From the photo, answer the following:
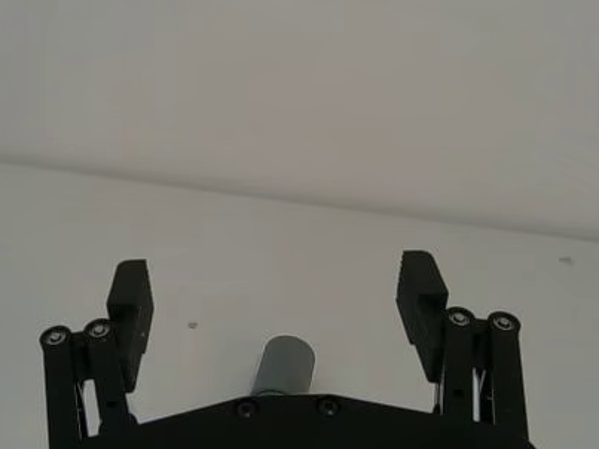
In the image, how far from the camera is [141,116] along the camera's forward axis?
478mm

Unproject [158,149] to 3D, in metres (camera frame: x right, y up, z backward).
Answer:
(-0.122, 0.065, -0.493)

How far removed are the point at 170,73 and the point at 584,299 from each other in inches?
13.50

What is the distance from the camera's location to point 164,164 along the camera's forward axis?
1.643 feet

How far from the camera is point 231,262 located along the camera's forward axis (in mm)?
413

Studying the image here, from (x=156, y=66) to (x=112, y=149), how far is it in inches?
3.70

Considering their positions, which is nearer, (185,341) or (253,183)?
(185,341)

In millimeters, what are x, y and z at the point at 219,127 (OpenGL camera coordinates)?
(-66, 80, -472)

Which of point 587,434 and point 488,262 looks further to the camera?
point 488,262

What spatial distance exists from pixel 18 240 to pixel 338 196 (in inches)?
9.96

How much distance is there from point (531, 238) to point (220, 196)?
0.809ft

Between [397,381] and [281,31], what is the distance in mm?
252

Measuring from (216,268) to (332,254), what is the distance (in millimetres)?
85

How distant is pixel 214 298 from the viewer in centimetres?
38.1

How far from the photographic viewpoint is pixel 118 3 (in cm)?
42.7

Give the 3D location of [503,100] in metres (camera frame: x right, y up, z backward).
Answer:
(0.145, 0.089, -0.427)

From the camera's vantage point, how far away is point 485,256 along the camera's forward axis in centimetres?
44.3

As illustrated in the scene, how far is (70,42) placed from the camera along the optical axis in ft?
1.478

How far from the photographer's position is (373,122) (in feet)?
1.474

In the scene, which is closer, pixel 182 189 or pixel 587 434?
pixel 587 434

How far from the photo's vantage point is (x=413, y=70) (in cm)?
42.2
